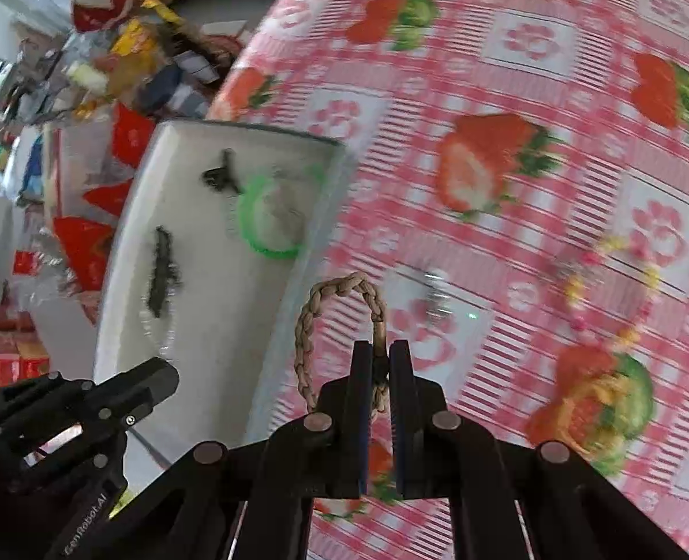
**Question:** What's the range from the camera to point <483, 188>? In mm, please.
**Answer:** 216

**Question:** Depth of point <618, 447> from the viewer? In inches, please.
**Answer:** 6.2

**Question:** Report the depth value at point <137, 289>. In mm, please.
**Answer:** 324

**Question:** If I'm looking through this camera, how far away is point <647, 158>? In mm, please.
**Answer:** 168

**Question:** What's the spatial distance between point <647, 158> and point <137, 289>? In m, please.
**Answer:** 0.458

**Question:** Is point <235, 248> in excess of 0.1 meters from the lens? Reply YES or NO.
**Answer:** YES

